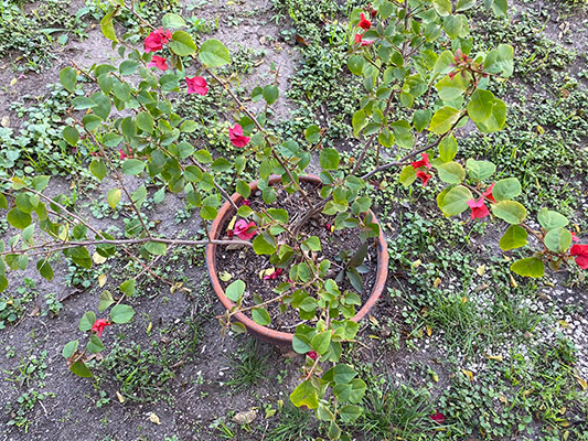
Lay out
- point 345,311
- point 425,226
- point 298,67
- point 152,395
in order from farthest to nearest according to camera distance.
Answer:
point 298,67 > point 425,226 > point 152,395 > point 345,311

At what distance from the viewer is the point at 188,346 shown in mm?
2371

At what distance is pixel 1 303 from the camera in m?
2.44

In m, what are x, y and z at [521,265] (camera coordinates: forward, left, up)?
(1.16, -0.56, -0.11)

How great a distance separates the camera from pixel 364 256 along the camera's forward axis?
221cm

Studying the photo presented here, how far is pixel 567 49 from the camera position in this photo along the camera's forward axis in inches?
143

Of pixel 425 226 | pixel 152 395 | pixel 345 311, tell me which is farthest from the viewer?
pixel 425 226

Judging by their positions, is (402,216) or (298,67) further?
(298,67)

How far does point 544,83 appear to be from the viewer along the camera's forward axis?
3.45 metres

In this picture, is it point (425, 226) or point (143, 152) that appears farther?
point (425, 226)

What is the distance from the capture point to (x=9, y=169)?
2844 mm

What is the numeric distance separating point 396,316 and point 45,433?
5.76 ft

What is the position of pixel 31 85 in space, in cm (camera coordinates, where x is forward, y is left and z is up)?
(316, 174, 89)

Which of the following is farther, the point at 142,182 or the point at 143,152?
the point at 142,182

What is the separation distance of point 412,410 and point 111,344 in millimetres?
1490

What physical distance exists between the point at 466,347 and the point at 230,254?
51.0 inches

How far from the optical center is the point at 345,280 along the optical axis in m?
2.30

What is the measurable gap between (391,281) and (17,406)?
1.93m

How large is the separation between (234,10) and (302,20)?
0.57 meters

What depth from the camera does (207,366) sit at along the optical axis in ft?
7.65

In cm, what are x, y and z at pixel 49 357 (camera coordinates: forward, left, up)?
(234, 120, -67)

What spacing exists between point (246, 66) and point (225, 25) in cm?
53

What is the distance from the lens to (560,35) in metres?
3.71
